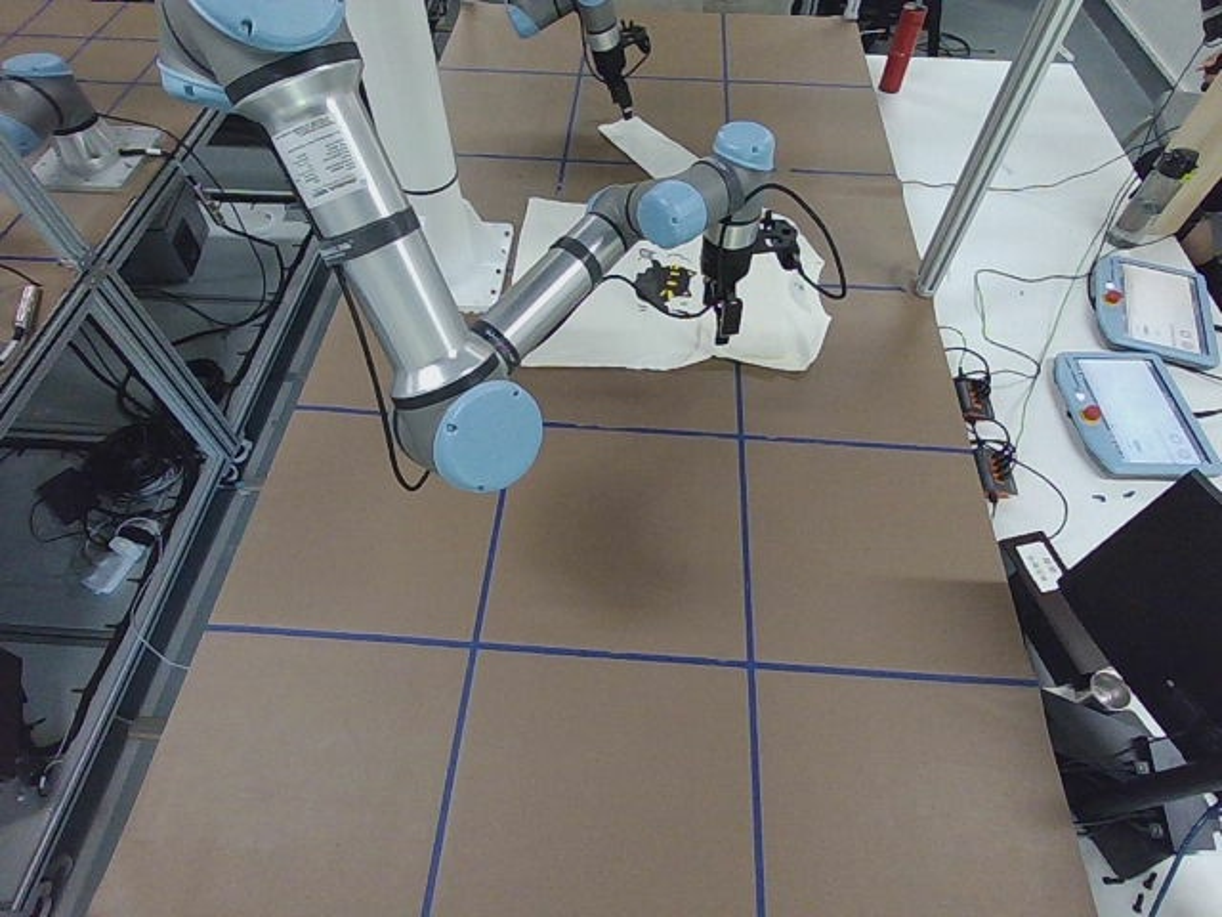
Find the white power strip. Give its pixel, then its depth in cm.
(109, 575), 184.3 cm
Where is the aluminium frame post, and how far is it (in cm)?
(1049, 31), 101.9 cm
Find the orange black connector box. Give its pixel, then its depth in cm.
(976, 400), 137.7 cm
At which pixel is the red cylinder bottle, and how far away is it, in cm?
(909, 27), 194.4 cm
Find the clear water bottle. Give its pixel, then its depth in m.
(1154, 191), 1.628 m
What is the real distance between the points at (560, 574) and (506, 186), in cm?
99.4
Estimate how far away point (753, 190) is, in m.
0.88
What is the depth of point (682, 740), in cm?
94.8
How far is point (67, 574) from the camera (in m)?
1.87
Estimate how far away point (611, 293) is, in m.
1.43
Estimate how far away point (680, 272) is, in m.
1.47
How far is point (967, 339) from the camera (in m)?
1.50
